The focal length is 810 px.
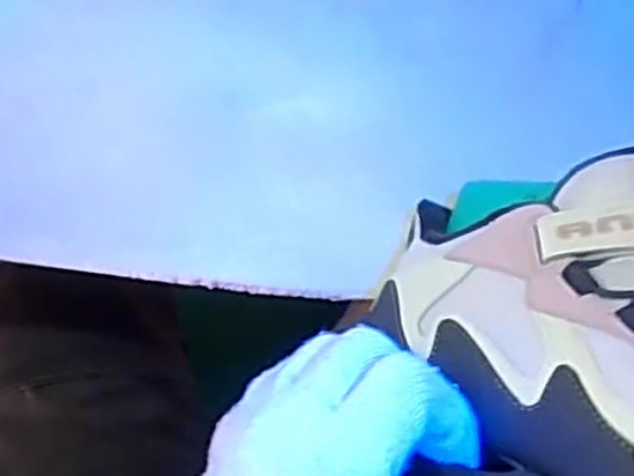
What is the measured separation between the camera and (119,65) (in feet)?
1.289

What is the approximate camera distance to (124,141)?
0.392m

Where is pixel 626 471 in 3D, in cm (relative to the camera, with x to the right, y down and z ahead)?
(8.7, 6.8, 26.2)

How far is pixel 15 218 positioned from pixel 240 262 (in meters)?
0.112

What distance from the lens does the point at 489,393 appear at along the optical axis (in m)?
0.312

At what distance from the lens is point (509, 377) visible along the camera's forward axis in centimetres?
30.8

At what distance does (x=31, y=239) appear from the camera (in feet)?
1.233

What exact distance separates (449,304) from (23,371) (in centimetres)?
29.2

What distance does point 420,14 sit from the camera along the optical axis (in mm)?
432

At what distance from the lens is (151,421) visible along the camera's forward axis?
515 millimetres

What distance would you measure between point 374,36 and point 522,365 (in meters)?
0.193

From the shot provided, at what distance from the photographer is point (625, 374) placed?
0.933 feet

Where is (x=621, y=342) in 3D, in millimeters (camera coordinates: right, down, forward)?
(95, 34, 294)

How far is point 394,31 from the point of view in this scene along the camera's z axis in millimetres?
430

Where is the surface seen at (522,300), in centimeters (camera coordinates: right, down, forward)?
(7.2, 2.3, 32.1)
